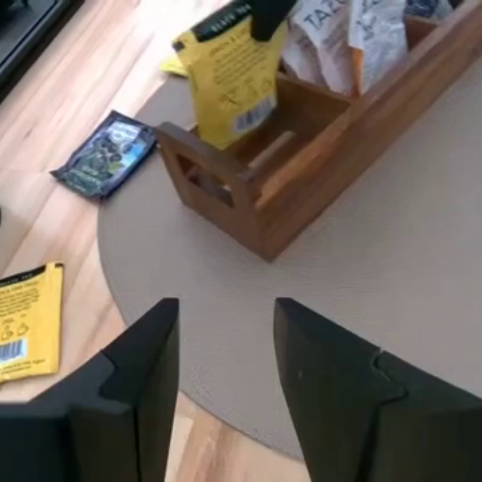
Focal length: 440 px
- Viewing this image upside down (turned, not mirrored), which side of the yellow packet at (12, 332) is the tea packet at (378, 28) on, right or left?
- left
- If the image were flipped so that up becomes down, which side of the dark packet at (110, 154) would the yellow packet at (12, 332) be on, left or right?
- left
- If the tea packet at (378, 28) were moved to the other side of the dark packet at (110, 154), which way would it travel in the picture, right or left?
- left
